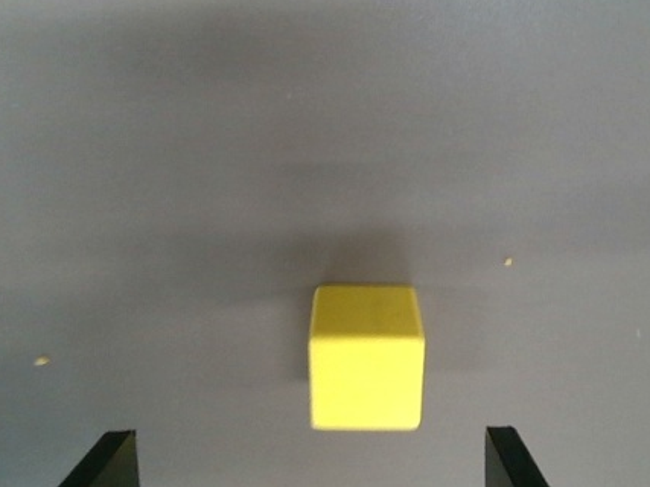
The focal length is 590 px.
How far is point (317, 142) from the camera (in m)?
0.267
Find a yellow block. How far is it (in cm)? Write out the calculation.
Location: (367, 358)
Endpoints: (366, 285), (366, 429)
Size in pixels = 429 - 285 = 144 px
Actual size ~ 6.7 cm
Depth = focal length * actual size / size in pixels = 590 * 6.7 / 144 = 27.5 cm
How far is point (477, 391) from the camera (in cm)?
31.7
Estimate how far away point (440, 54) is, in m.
0.252
